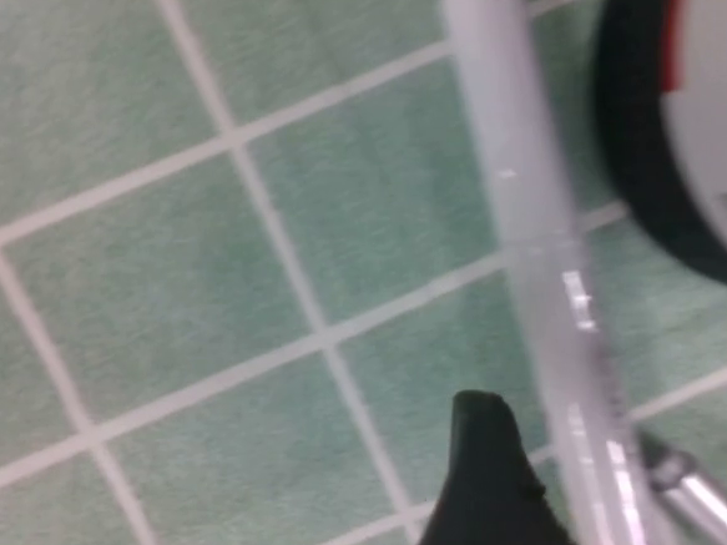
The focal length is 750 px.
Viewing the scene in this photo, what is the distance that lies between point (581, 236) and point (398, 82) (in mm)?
41

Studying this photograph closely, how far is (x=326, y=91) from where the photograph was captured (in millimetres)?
129

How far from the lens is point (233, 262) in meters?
0.13

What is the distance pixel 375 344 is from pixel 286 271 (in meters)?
0.02

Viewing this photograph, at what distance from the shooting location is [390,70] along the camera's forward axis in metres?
0.13

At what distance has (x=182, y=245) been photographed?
0.13 metres

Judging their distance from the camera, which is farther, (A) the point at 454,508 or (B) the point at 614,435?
(B) the point at 614,435

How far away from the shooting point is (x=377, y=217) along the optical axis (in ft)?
0.43

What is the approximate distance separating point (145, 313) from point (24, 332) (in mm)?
20

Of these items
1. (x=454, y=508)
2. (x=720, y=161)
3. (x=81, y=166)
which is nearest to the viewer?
(x=454, y=508)

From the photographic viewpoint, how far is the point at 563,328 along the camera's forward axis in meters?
0.13

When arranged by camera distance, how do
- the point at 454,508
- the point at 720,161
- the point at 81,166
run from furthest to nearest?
1. the point at 81,166
2. the point at 720,161
3. the point at 454,508

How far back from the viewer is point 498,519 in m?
0.08

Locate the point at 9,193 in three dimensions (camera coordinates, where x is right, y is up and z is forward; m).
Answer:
(-0.059, 0.013, 0.127)

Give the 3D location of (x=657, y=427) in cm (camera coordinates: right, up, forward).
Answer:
(5.4, -2.8, 13.9)

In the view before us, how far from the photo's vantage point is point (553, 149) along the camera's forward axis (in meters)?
0.12

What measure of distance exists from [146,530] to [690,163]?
10.8cm

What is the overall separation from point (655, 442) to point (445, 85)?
75 millimetres

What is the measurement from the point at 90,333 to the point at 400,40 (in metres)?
0.07

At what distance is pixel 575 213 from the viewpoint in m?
0.13

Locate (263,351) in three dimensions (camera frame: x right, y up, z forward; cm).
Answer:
(-1.8, -1.4, 13.3)

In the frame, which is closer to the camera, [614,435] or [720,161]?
[720,161]
